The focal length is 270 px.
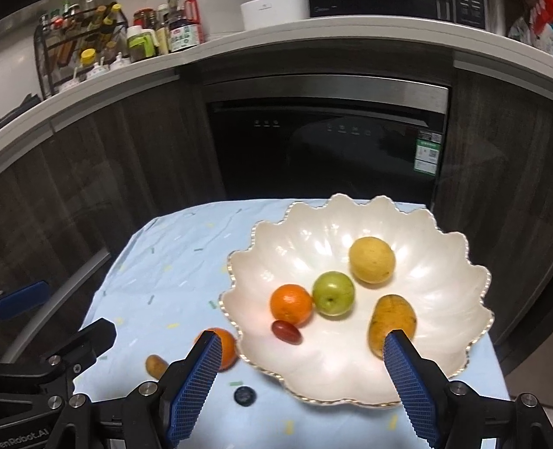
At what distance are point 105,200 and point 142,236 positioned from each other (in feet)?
0.627

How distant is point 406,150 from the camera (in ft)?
1.490

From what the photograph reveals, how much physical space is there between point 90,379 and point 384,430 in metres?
0.349

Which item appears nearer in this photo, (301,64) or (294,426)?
(294,426)

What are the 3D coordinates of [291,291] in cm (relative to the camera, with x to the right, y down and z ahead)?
(1.5, 6.8, 26.9)

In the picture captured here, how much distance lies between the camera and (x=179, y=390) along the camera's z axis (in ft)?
0.231

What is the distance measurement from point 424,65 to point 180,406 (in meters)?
0.510

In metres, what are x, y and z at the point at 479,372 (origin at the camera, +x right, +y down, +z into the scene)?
(0.208, 0.147, 0.186)

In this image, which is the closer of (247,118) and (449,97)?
(449,97)

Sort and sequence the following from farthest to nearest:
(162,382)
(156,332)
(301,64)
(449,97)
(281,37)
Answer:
1. (301,64)
2. (281,37)
3. (449,97)
4. (156,332)
5. (162,382)

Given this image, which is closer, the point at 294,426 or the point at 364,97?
the point at 294,426

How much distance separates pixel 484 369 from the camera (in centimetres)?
18.6

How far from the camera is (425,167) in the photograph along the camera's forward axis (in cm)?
44.7

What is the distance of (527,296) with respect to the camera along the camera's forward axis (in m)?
0.406

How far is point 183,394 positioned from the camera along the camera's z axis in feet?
0.227

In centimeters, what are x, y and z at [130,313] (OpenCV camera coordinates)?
(-21.1, 11.8, 32.8)

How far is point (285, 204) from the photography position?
0.492 m

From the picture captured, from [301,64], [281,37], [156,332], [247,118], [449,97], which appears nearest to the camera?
[156,332]

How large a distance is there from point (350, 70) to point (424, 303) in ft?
1.359

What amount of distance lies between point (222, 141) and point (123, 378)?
0.631m

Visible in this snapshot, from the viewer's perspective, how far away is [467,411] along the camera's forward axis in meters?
0.048

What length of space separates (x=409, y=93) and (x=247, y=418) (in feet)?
1.712

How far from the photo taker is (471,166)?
386mm
